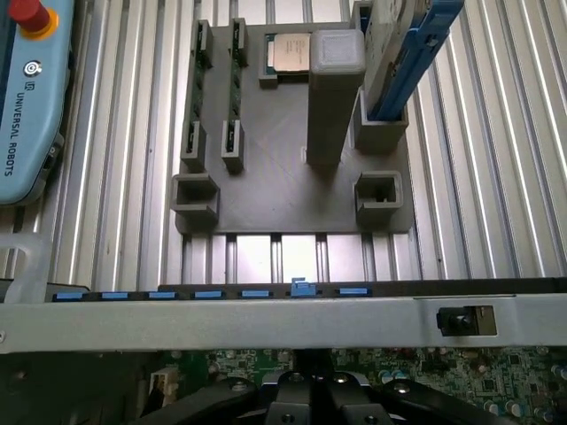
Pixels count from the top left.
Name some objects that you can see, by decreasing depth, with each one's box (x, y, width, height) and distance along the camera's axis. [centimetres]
- computer processor chip: [273, 33, 37, 40]; 33.2 cm
- green circuit board: [164, 347, 403, 78]; 24.7 cm
- gray rectangular block: [307, 29, 58, 137]; 18.1 cm
- translucent plastic handle: [0, 233, 51, 71]; 15.9 cm
- silver metal bar: [0, 294, 567, 59]; 11.8 cm

